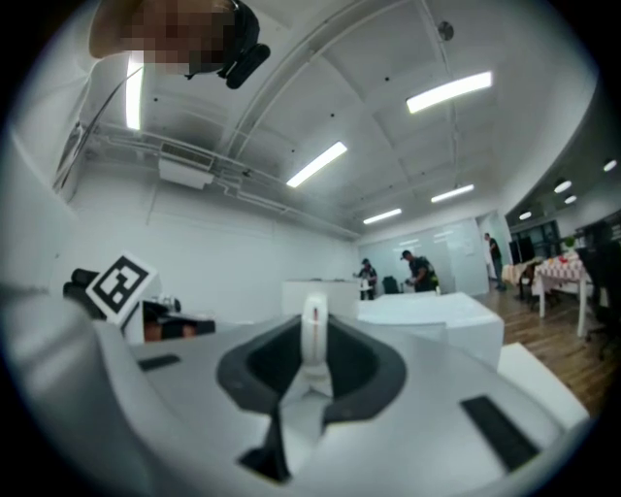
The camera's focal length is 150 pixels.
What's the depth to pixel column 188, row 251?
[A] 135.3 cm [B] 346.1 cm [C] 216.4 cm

C

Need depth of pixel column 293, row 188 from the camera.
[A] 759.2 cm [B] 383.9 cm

B

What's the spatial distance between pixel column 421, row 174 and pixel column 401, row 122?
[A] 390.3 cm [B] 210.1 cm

B

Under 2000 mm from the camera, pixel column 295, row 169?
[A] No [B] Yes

A

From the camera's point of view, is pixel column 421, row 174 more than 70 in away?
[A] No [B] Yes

B

